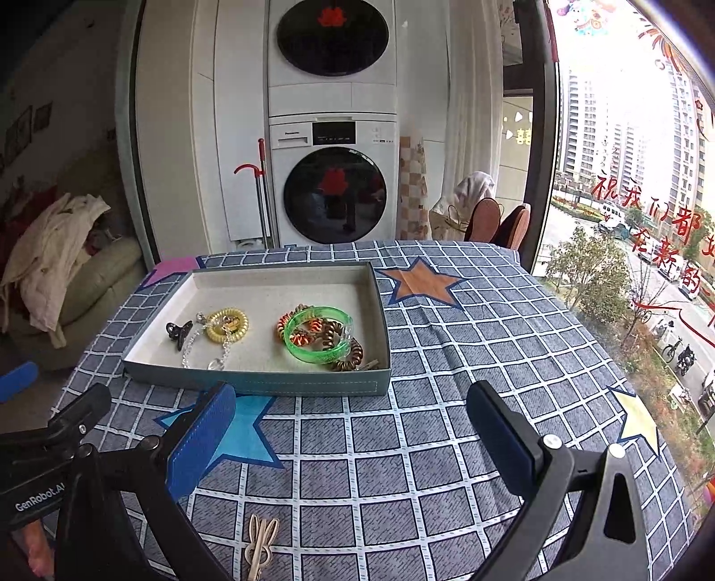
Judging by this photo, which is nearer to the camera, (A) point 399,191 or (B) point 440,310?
(B) point 440,310

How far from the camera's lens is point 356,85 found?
0.941m

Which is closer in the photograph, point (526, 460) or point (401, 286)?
point (526, 460)

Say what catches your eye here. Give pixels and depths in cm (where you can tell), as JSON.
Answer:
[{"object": "beige hair clip", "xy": [262, 543]}, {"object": "checked tablecloth", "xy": [447, 447], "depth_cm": 19.5}]

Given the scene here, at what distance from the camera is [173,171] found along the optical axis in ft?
2.647

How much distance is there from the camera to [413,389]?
9.87 inches

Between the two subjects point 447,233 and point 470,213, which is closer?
point 470,213

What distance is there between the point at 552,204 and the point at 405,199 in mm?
745

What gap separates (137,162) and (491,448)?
1289mm

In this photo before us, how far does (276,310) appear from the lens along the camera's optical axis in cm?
35.5

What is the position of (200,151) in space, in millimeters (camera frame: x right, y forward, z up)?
(-596, 857, 616)

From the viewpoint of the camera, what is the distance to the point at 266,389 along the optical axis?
0.777ft

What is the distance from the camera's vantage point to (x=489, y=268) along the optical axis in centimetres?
46.1

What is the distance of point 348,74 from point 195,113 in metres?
0.673

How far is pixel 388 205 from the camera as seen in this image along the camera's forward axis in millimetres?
1309

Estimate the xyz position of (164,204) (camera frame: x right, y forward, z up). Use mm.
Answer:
(-750, 872, 407)

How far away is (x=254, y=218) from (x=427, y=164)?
96.3 cm

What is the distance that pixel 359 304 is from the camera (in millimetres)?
367
